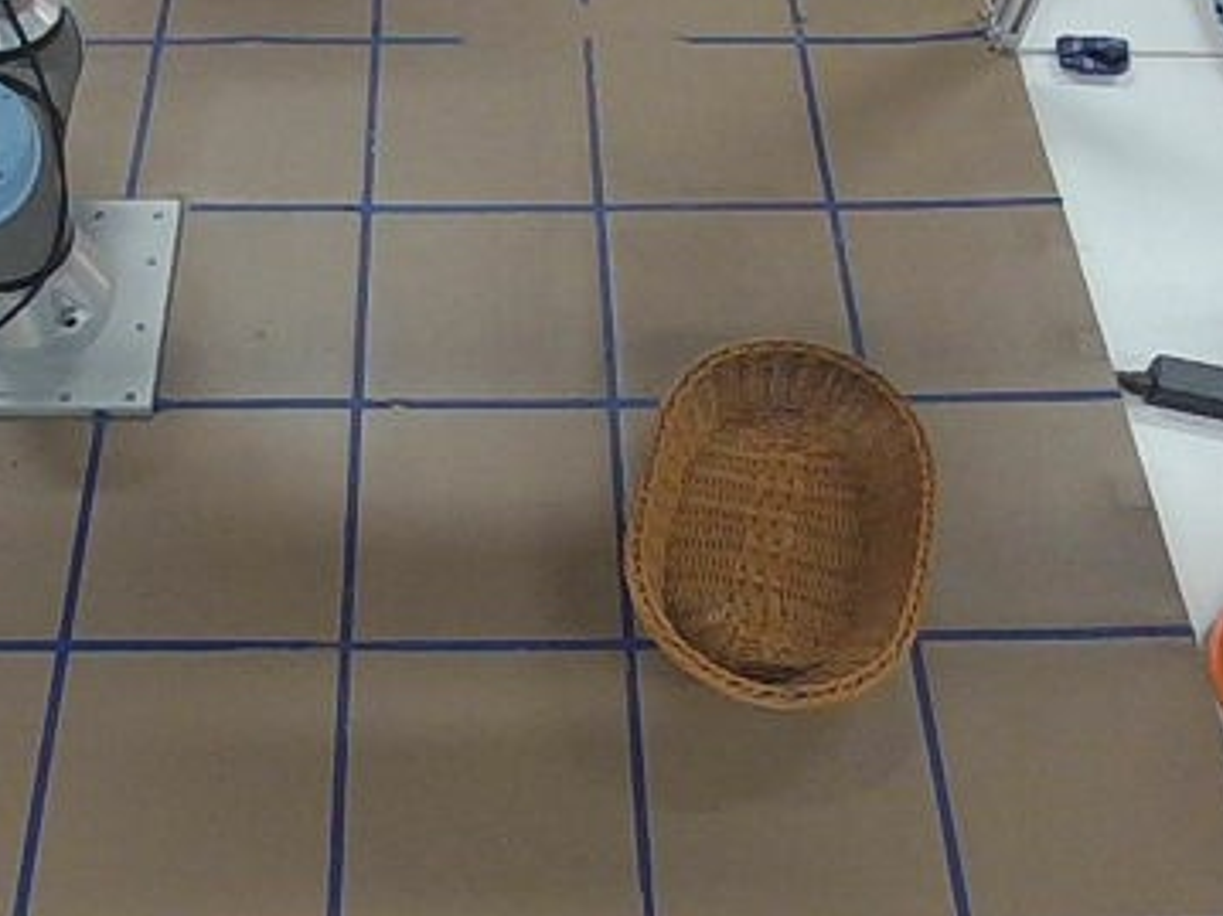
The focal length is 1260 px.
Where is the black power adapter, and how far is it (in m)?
(1180, 386), 1.254 m
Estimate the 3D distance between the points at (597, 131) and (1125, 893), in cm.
87.3
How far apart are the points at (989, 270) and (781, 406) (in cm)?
29.2
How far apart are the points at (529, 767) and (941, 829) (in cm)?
32.5
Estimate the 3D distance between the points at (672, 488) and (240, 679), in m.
0.405
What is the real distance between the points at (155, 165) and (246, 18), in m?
0.237
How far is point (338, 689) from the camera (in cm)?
104.4
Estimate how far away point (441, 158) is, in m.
1.334
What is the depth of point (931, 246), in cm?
126.8
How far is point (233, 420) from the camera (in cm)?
117.8
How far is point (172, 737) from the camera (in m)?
1.028
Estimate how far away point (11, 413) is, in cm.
117.8
